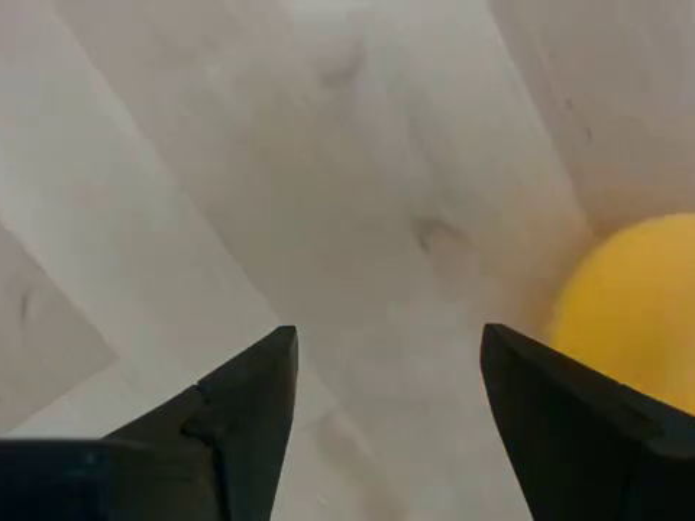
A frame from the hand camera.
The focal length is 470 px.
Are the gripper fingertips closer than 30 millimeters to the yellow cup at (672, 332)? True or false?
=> false
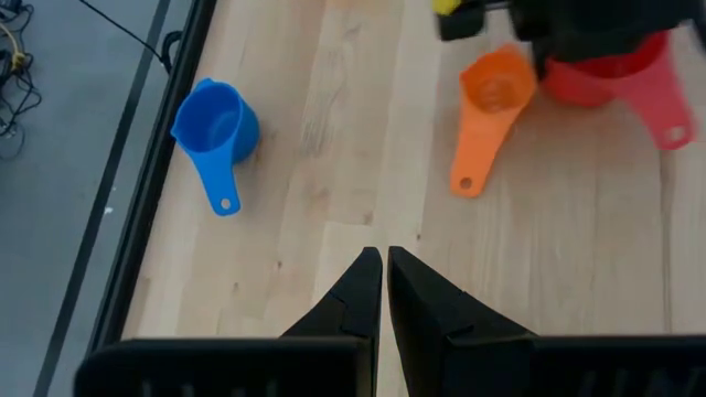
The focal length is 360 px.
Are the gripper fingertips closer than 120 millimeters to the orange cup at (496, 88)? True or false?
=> false
